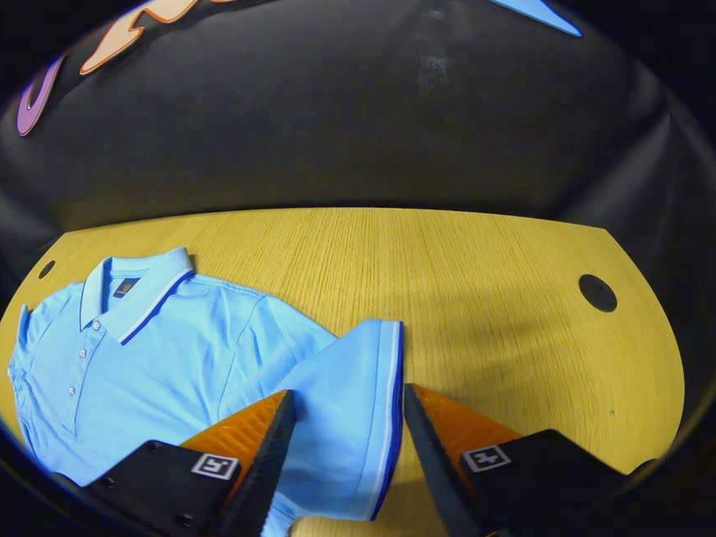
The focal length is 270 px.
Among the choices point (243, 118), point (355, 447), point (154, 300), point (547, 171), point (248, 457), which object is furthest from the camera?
point (547, 171)

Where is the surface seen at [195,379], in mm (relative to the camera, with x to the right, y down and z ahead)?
(-115, 89, 148)

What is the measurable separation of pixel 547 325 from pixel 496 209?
195 mm

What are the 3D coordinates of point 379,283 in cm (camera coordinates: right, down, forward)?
(1.9, 1.4, 22.3)

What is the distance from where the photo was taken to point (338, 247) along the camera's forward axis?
26.0 centimetres

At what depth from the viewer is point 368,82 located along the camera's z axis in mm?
193

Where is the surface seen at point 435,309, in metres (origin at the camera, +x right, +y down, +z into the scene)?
(0.061, 0.036, 0.201)

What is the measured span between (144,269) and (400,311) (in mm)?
278

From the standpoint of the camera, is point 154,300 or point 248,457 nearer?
point 248,457

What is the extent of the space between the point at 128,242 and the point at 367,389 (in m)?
0.385

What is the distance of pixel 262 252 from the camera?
0.256 metres

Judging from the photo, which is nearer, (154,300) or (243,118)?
(154,300)

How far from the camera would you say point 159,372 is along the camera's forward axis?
0.146 metres

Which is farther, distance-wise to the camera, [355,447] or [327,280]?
[327,280]

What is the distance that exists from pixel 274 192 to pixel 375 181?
0.120 m

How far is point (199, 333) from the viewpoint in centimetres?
17.7

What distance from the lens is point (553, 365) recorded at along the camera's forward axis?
0.504ft

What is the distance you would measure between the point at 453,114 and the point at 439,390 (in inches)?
10.99

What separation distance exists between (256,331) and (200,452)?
12.6cm

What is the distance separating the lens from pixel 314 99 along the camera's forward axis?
20.6 centimetres

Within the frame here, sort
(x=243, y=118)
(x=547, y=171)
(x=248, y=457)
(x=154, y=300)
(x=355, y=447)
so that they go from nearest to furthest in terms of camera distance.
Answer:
(x=248, y=457)
(x=355, y=447)
(x=154, y=300)
(x=243, y=118)
(x=547, y=171)

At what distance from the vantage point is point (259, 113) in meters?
0.213

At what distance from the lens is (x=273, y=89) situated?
192 millimetres
